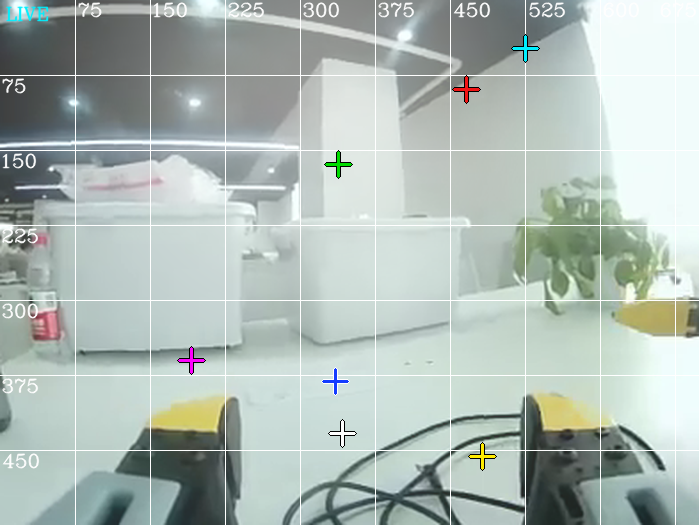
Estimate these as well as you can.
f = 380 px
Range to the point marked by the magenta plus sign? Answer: 610 millimeters, roughly.
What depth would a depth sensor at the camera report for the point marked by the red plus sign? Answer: 3280 millimeters, roughly.
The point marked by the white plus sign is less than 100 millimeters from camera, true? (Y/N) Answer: N
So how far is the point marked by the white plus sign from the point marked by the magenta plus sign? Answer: Close to 380 millimeters.
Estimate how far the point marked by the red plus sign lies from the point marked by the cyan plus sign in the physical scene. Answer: My estimate is 823 millimeters.
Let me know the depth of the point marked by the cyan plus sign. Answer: 2527 millimeters, roughly.
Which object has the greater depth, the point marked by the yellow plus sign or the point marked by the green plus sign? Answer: It would be the point marked by the green plus sign.
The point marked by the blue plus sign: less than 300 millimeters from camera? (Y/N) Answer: N
